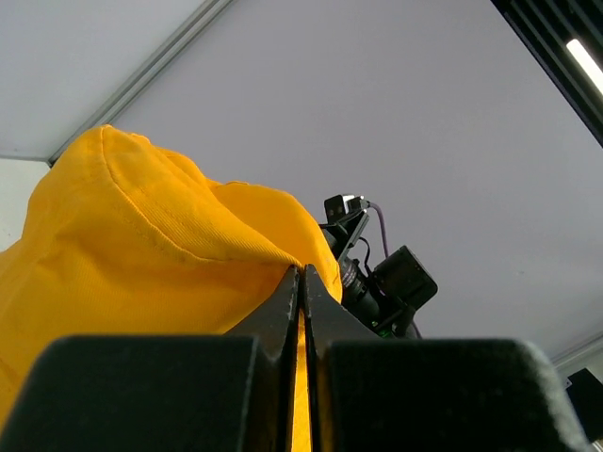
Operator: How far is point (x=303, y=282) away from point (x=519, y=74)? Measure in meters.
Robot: I'd say 0.782m.
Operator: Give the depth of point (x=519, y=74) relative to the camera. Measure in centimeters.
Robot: 70.5cm, roughly.
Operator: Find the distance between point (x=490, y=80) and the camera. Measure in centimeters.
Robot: Estimated at 71.5cm.
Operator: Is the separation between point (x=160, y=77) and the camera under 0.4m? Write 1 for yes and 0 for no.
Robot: 0
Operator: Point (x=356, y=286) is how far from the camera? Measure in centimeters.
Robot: I'd say 46.4cm.
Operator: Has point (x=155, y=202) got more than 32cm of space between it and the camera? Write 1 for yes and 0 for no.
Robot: 0
